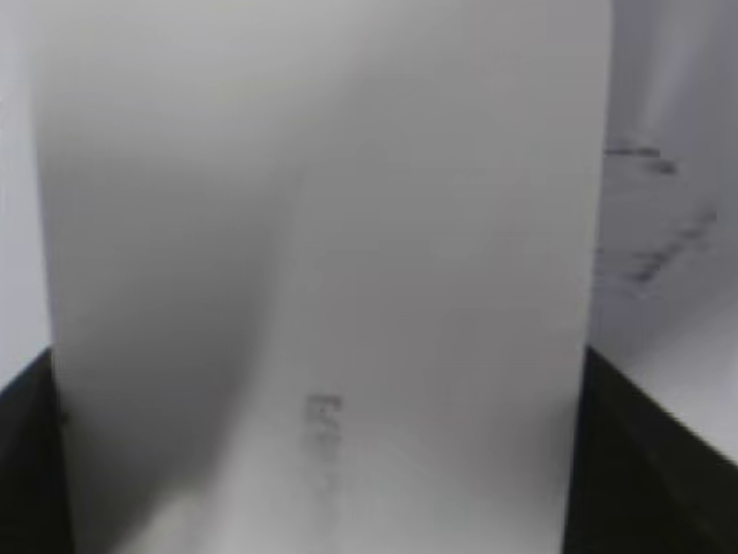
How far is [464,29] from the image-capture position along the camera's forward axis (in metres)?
0.09

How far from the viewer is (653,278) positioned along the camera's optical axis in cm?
13.3

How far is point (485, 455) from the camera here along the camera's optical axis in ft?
0.34

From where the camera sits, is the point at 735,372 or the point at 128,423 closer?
the point at 128,423

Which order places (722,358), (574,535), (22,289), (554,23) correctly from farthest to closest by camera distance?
(22,289)
(722,358)
(574,535)
(554,23)

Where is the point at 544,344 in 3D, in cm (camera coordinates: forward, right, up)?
(9.8, 1.9, -0.7)

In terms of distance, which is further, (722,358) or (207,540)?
(722,358)

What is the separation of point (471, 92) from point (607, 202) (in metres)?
0.05

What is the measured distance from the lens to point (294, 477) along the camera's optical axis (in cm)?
10.3

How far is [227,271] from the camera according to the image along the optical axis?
93 mm

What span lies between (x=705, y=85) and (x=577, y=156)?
0.04 meters

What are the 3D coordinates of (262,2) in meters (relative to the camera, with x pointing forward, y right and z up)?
(0.083, -0.010, 0.027)

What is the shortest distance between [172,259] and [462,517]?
0.05 m

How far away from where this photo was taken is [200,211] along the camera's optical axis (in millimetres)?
91

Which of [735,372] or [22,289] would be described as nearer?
[735,372]

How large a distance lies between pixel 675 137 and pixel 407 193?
0.168ft

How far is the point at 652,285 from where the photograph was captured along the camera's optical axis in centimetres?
13.4

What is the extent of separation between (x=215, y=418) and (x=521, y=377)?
3.5 cm

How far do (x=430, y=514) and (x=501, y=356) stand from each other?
0.02 m

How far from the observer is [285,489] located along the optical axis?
10.3cm

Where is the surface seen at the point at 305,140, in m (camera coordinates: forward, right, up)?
(0.089, -0.007, 0.014)

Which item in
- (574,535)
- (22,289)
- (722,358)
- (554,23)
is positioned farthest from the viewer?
(22,289)

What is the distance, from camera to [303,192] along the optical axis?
9.1 centimetres
